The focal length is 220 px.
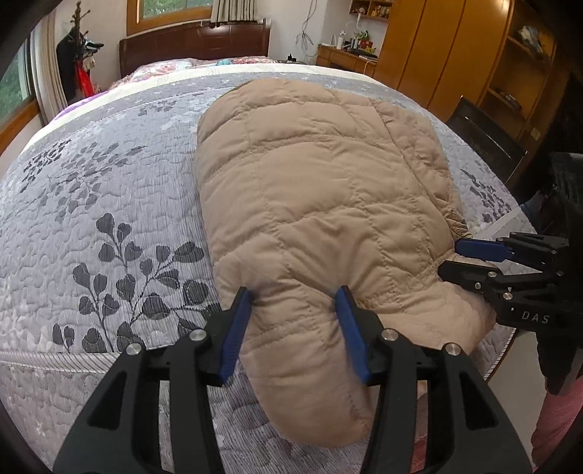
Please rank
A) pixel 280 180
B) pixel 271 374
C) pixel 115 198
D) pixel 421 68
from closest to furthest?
pixel 271 374
pixel 280 180
pixel 115 198
pixel 421 68

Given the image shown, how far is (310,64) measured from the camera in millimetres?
2387

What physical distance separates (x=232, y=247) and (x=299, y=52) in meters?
3.257

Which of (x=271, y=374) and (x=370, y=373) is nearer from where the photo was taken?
(x=370, y=373)

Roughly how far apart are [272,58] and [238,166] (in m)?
3.028

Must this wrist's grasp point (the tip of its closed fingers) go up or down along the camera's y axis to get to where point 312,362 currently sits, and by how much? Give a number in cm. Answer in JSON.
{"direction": "down", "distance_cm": 2.4}

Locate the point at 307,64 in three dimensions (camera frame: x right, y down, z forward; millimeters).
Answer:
(203, -2398, 2372)

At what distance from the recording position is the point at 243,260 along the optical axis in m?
0.121

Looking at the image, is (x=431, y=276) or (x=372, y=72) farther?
(x=372, y=72)

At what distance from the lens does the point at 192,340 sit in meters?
0.069

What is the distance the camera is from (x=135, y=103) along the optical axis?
0.344 meters

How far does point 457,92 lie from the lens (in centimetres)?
101.0

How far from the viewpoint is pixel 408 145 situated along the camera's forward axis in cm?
18.5

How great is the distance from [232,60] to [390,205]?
1.783 meters

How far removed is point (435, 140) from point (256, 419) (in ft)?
1.023

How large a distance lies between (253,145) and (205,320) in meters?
0.131

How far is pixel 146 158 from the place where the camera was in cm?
23.2

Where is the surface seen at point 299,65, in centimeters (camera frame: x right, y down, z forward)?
(2.5, -65.5, 65.3)

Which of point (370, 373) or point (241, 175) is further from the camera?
point (241, 175)

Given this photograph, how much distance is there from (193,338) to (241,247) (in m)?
0.064

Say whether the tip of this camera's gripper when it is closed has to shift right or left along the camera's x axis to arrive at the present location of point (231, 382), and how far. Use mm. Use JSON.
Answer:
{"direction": "left", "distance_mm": 40}

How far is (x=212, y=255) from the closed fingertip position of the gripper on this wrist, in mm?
58

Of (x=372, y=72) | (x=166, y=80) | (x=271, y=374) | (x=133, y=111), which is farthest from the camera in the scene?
(x=372, y=72)

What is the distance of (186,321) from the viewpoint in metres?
0.139

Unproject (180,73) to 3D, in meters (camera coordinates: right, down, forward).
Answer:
(-0.357, -0.529, 0.501)

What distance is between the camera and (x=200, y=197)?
6.71 inches

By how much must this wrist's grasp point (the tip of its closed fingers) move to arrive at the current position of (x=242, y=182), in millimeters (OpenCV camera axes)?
(-32, -72, 11)
